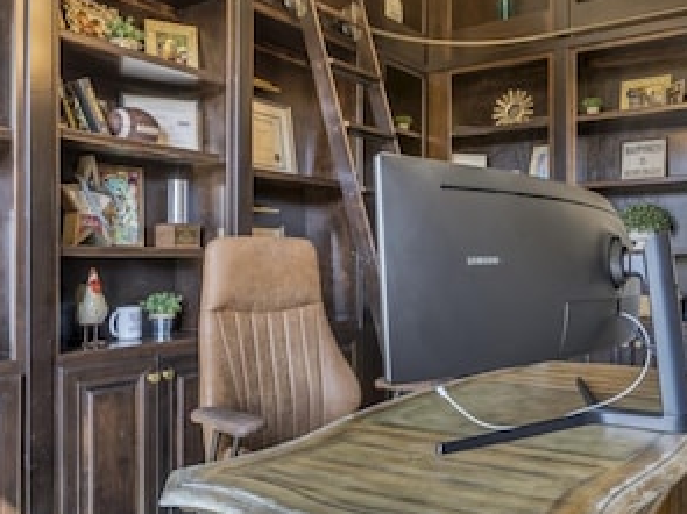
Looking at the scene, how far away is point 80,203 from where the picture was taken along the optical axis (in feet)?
8.41

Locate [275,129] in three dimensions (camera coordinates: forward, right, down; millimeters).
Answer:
(3239, -299, -590)

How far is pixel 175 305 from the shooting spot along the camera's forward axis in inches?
107

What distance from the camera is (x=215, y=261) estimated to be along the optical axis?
6.78ft

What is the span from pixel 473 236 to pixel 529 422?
51 centimetres

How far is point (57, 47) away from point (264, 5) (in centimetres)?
93

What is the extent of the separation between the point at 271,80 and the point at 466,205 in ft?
8.07

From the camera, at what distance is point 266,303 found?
2147 mm

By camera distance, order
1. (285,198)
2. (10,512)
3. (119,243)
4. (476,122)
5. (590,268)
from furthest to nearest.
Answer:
(476,122), (285,198), (119,243), (10,512), (590,268)

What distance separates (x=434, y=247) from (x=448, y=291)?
75 mm

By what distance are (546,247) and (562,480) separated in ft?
1.31

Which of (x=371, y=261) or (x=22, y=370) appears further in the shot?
(x=371, y=261)

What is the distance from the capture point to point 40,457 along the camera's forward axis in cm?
217

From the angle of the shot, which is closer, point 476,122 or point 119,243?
point 119,243

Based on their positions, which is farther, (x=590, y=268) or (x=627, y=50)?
(x=627, y=50)

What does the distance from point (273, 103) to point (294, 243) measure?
1278mm

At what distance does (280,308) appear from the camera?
218 centimetres

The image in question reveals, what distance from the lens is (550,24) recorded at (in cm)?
348

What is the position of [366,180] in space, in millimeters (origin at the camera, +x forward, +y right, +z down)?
(3631, 134, -402)

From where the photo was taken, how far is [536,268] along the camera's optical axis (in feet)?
3.88

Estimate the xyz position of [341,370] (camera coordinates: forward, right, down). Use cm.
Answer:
(223, 0, 36)

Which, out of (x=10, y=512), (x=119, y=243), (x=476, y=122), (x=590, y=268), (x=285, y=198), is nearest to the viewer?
(x=590, y=268)

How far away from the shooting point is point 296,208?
3.48 m
